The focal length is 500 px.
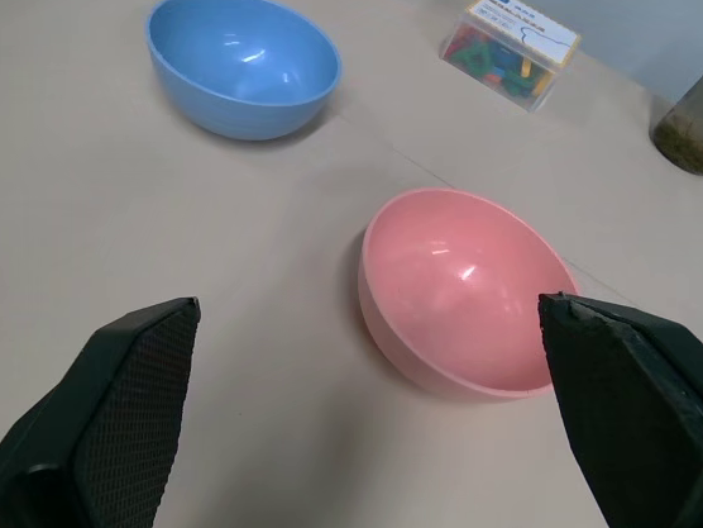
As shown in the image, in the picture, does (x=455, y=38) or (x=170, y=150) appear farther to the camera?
(x=455, y=38)

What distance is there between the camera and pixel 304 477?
9.20 inches

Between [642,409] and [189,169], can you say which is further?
[189,169]

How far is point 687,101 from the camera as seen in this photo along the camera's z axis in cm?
52.7

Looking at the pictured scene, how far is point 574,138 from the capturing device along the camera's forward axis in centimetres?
51.4

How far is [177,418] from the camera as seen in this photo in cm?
9.0

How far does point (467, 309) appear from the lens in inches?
12.29

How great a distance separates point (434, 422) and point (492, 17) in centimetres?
40.5

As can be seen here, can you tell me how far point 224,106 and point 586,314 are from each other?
26.7 centimetres

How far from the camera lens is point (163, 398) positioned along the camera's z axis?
82mm

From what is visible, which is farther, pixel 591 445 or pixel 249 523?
pixel 249 523

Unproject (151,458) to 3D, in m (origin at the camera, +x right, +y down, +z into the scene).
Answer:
(-0.031, 0.030, 0.076)

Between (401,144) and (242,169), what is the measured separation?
5.55 inches

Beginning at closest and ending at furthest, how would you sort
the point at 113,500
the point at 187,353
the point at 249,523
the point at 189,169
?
the point at 113,500 < the point at 187,353 < the point at 249,523 < the point at 189,169

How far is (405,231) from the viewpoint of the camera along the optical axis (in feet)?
1.012

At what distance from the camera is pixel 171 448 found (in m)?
0.086

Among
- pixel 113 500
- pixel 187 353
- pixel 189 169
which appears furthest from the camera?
pixel 189 169

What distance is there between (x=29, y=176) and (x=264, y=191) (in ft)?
0.464

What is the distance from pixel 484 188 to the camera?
0.411 meters

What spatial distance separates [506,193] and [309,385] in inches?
9.78

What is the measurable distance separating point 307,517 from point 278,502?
0.015 metres

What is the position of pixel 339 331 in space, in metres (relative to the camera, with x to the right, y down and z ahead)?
(-0.007, 0.038, 0.287)

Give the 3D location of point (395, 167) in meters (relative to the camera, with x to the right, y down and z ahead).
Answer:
(0.033, -0.075, 0.390)
